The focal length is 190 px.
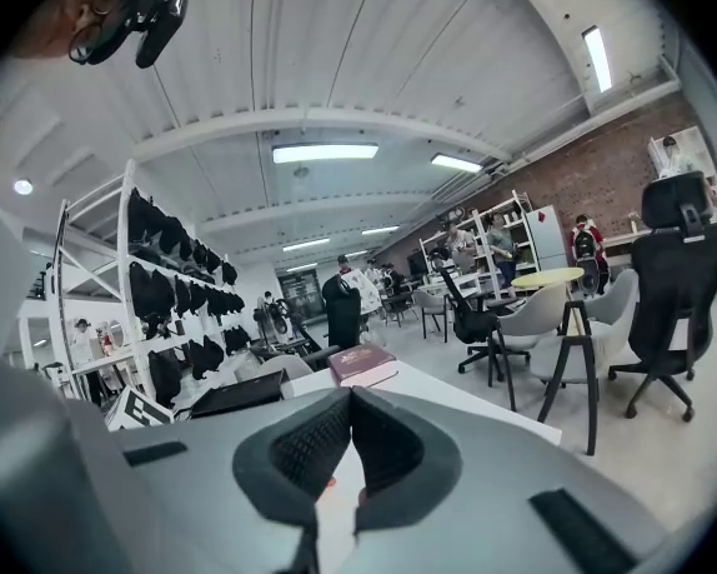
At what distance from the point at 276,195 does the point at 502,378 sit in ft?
12.059

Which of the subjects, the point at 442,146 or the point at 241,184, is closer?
the point at 241,184

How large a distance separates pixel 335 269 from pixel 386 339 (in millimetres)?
2395

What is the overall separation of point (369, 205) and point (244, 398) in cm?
408.8

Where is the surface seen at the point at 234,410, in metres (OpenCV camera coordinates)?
(-0.279, 0.277, 0.326)

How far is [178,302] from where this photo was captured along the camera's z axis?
33.18 inches

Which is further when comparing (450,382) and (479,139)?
(479,139)

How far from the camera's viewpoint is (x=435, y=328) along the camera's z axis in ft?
9.974

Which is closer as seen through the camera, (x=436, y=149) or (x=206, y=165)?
(x=206, y=165)

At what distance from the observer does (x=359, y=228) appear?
490.7 centimetres

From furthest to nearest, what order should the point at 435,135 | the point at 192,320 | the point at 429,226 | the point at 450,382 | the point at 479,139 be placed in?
the point at 429,226 > the point at 479,139 > the point at 435,135 > the point at 450,382 > the point at 192,320

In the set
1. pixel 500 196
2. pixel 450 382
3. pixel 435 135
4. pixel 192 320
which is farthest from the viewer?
pixel 500 196

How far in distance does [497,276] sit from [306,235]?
448.6cm

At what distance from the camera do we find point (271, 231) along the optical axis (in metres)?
3.844

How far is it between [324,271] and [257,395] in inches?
175.60

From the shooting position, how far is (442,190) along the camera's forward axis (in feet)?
12.982

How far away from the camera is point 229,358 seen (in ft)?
4.849

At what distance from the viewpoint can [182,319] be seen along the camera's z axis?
90.5 centimetres

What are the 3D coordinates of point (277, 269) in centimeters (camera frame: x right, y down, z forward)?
(-192.6, -43.0, 428.6)

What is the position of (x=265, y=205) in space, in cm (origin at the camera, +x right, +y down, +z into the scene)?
(-160.6, -142.8, 294.2)

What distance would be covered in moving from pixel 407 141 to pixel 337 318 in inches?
104.84

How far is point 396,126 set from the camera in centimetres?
178.7

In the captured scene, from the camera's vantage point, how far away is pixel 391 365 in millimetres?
451
